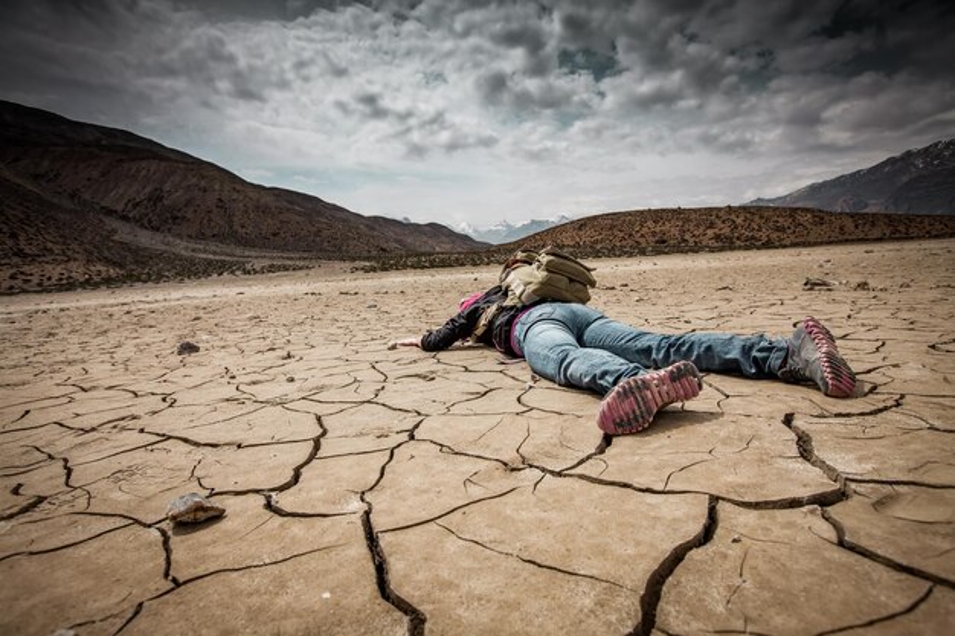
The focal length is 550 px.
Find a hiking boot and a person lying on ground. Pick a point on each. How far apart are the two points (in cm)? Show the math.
Hiking boot: pixel (647, 397), depth ~ 123.3 cm
Person lying on ground: pixel (636, 354), depth ~ 158.2 cm
Gap in the image plane ~ 10.6 cm
Depth gap = 158.2 - 123.3 = 34.9 cm
Total distance = sqrt(gap in the image plane**2 + depth gap**2) = sqrt(10.6**2 + 34.9**2) = 36.5 cm
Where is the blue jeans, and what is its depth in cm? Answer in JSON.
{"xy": [629, 348], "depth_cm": 160.1}
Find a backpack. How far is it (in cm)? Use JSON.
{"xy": [539, 282], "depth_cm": 181.6}
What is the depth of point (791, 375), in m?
1.464
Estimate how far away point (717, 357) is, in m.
1.550
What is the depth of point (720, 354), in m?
1.547
